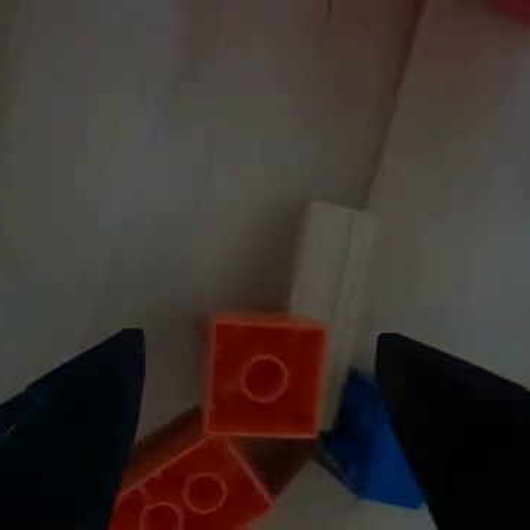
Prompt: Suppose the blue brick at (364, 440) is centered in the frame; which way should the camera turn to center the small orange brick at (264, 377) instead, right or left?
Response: left

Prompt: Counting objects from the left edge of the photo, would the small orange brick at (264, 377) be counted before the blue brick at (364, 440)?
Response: yes

